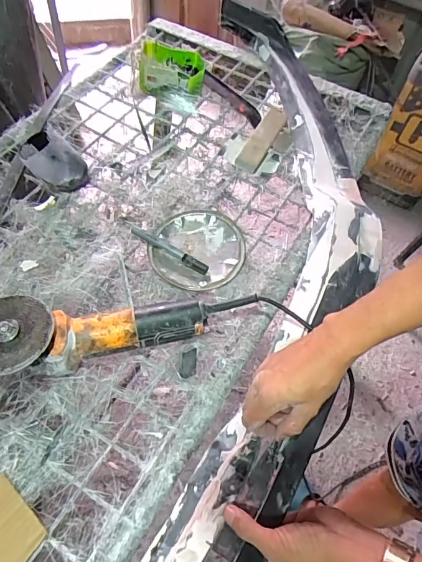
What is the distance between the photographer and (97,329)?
49.3cm

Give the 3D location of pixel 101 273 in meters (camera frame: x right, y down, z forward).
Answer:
(-0.171, -0.012, 0.612)

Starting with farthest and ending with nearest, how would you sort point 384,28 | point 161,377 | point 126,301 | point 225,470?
point 384,28, point 126,301, point 161,377, point 225,470

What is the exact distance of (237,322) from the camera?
22.36 inches

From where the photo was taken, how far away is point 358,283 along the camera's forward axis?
56.6 centimetres

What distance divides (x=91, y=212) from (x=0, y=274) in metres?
0.175

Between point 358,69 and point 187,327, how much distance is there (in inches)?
63.49

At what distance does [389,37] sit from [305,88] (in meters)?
1.083

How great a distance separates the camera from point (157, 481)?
45.5cm

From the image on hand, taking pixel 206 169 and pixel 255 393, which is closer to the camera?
pixel 255 393

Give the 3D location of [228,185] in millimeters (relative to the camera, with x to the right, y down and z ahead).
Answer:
(33, -177, 725)

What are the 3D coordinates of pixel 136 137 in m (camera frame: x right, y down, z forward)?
(-0.148, -0.285, 0.777)

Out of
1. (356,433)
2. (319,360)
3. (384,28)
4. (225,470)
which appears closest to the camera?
(319,360)

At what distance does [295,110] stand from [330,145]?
0.106m

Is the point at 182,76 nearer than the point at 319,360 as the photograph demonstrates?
No

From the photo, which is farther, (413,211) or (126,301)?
(413,211)

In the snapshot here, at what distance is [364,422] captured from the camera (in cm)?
127.9

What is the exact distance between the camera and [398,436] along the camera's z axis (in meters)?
0.712

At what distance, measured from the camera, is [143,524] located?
0.432m

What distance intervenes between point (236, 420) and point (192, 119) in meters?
0.613

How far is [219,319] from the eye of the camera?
0.577 metres

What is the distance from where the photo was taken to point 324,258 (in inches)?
22.80

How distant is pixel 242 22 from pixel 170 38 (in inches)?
6.96
